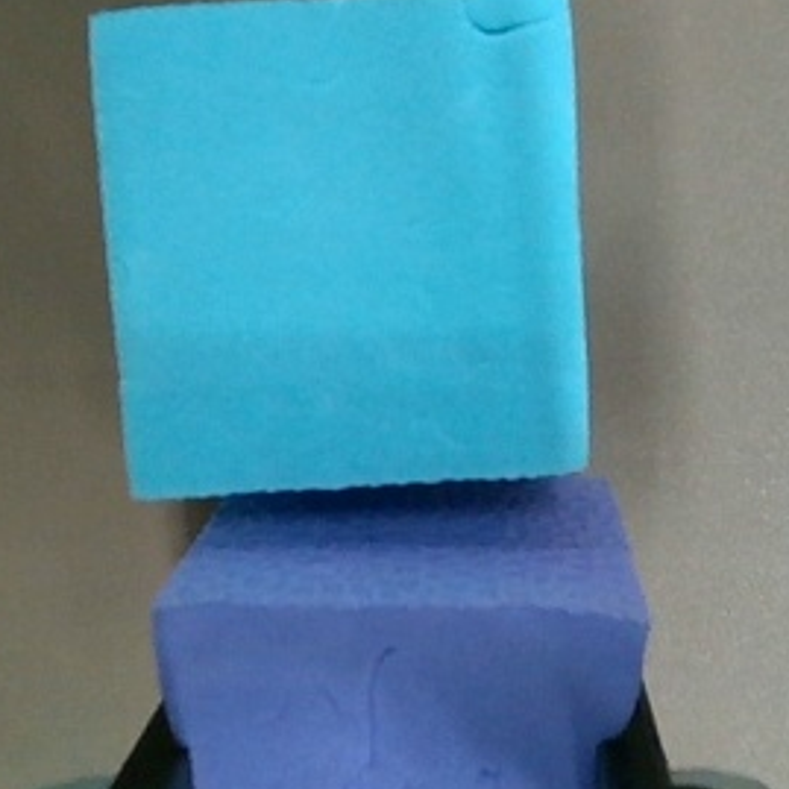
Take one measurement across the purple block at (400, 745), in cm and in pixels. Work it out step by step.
Actual span ≈ 5.1 cm
Opposite edges: (187, 761), (623, 730)
Apparent span = √((623 − 187)² + (761 − 730)²) = 437 px
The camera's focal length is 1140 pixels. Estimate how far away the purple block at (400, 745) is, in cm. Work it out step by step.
Depth = focal length × actual span ÷ apparent span = 1140 × 5.1 ÷ 437 = 13.3 cm
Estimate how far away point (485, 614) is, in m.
0.13
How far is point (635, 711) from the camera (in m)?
0.14
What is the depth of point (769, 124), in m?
0.19
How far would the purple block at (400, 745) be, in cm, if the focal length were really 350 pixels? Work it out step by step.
Depth = focal length × actual span ÷ apparent span = 350 × 5.1 ÷ 437 = 4.1 cm
